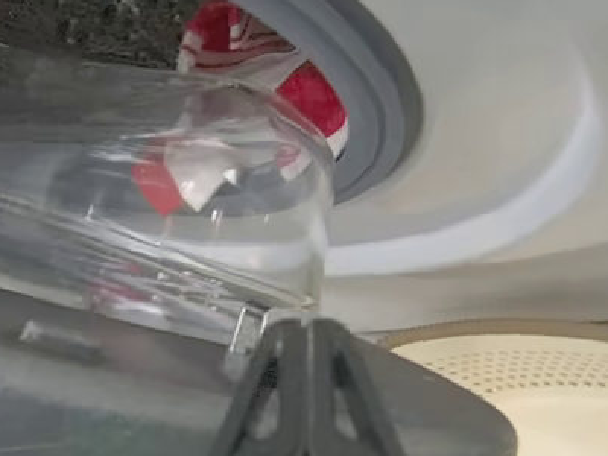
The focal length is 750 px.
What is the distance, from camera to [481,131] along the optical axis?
0.293 meters

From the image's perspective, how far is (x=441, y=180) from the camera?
0.337 m

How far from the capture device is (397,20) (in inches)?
9.25

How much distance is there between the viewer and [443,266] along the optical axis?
0.432 metres

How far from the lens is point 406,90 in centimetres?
26.9

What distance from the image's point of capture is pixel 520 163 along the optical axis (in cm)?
31.3

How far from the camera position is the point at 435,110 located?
0.922 feet
